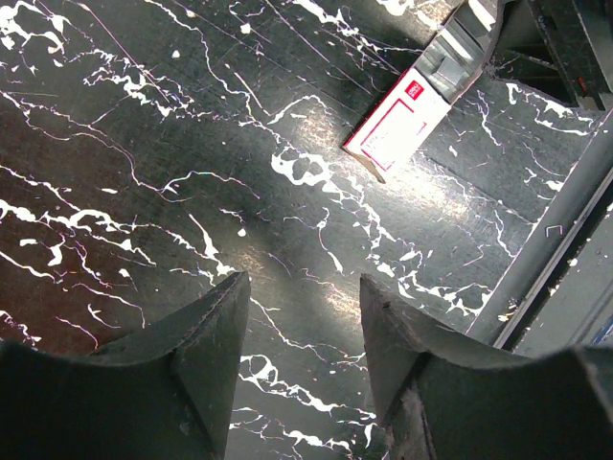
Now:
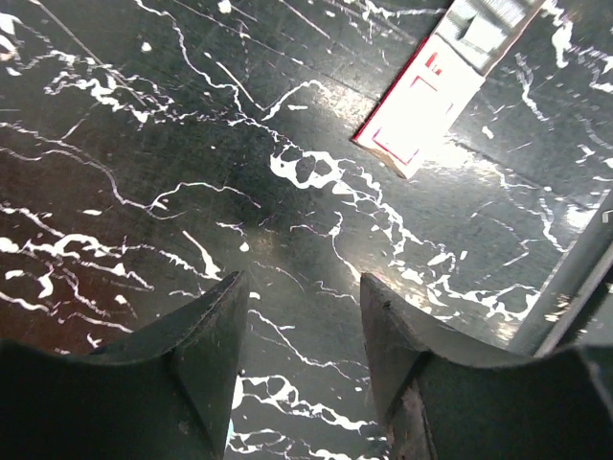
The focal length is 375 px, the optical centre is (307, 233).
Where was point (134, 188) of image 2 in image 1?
[150, 172]
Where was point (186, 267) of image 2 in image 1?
[188, 247]
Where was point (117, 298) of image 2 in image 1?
[121, 271]
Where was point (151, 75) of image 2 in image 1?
[177, 77]
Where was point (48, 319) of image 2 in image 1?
[53, 287]
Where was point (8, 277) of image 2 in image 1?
[21, 244]
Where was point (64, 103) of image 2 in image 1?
[98, 93]
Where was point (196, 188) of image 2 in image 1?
[205, 177]
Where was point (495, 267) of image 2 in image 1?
[456, 267]
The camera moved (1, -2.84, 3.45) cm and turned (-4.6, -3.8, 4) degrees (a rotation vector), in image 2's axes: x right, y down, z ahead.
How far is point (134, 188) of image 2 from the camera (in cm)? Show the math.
Match in image 1: (150, 172)
Lens distortion: small
Without the rotation = (150, 172) rotated by (4.6, 3.8, -4) degrees = (172, 153)
Parallax in x = 172 - 134 = 38 px
Pixels from centre = 172 - 307 = -135 px
Depth = (focal length * move right - pixels from centre * move ahead) / parallax = (375 * 1 - (-135) * 3.45) / 38 = (375 - (-465.75)) / 38 = 840.75 / 38 = 22.1 cm
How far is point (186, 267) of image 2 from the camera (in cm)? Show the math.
Match in image 1: (188, 247)
Lens distortion: small
Without the rotation = (188, 247) rotated by (4.6, 3.8, -4) degrees = (215, 224)
Parallax in y = 224 - 267 = -43 px
Pixels from centre = 224 - 233 = -9 px
Depth = (focal length * move down - pixels from centre * move ahead) / parallax = (375 * (-2.84) - (-9) * 3.45) / (-43) = (-1065 - (-31.05)) / (-43) = -1033.95 / (-43) = 24.0 cm
